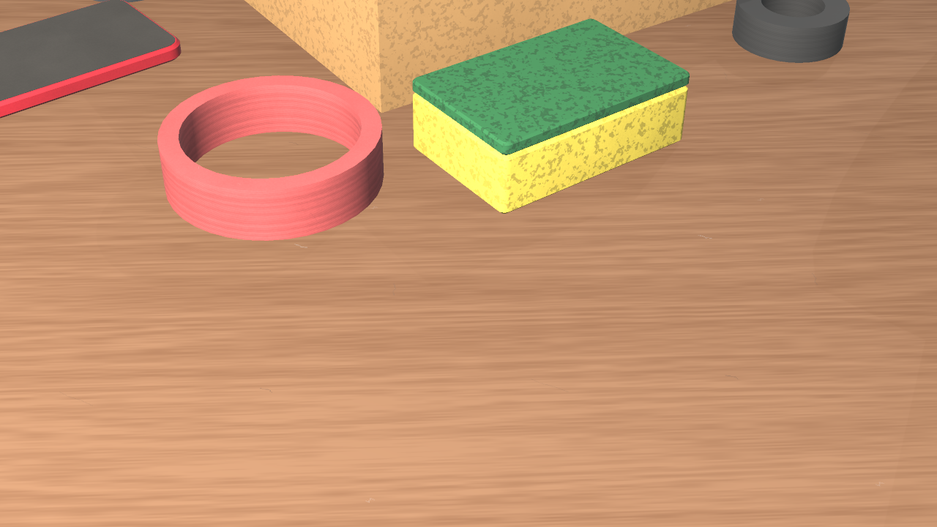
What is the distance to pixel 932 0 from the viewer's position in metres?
0.70

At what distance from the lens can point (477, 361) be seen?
17.93 inches

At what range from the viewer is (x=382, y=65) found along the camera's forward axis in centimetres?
58.0

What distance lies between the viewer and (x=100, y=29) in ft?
2.10

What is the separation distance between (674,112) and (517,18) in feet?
0.32

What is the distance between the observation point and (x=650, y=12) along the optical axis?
663 millimetres

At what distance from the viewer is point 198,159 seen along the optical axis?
1.837ft

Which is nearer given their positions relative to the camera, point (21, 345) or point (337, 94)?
point (21, 345)

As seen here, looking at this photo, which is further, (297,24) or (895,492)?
(297,24)

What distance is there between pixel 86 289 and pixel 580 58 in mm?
233

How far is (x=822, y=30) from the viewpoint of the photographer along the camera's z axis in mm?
629

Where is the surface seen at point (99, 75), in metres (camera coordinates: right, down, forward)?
(-0.176, -0.089, 0.609)

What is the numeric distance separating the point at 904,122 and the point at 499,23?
0.636 ft

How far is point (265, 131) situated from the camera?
0.58 m

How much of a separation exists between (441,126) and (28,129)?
0.19 meters

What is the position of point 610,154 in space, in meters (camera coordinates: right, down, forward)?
(0.061, -0.047, 0.549)

